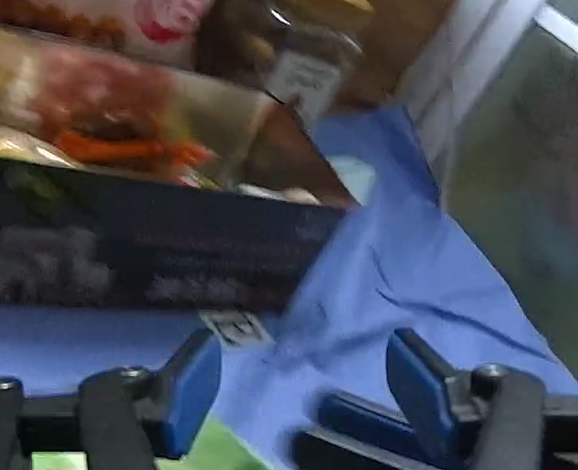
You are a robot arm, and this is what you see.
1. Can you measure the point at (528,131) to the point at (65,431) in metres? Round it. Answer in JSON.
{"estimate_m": 0.60}
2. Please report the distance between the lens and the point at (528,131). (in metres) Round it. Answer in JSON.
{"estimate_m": 0.59}
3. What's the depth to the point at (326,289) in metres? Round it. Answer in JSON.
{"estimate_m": 0.38}
